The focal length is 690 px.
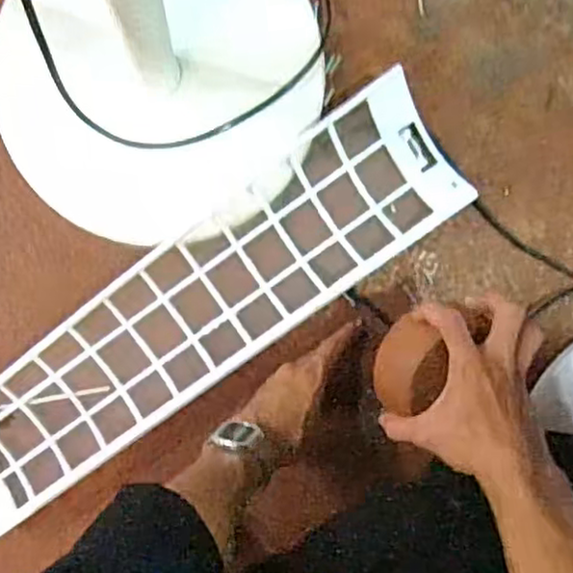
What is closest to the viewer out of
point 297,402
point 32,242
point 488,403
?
point 488,403

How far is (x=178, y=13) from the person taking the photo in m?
0.59

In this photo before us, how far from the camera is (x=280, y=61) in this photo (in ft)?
2.05

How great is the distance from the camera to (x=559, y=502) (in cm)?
45.1

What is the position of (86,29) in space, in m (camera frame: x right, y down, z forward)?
(-0.164, -0.207, 0.563)

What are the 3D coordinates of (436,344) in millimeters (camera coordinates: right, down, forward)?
(110, 44, 521)

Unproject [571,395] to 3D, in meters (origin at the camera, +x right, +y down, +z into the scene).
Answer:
(0.253, 0.099, 0.638)

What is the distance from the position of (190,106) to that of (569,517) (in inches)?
17.23

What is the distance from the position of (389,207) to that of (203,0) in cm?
24.0

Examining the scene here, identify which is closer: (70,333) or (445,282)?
(70,333)

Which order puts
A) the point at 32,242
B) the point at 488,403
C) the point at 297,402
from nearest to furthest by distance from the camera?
1. the point at 488,403
2. the point at 297,402
3. the point at 32,242

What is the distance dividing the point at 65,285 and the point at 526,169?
438 millimetres

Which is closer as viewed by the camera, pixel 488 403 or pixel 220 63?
pixel 488 403

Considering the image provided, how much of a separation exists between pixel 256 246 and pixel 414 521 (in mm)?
273

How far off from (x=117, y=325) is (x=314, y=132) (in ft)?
0.80

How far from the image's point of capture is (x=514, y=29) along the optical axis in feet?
2.17

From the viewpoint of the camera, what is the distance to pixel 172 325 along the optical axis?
2.052 feet

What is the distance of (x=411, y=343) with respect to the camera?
53.2 cm

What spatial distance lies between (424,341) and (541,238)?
0.701ft

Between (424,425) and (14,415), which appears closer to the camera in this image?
(424,425)

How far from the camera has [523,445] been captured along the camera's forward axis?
0.48m

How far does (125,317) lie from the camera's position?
1.999 feet

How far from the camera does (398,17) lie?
0.65m
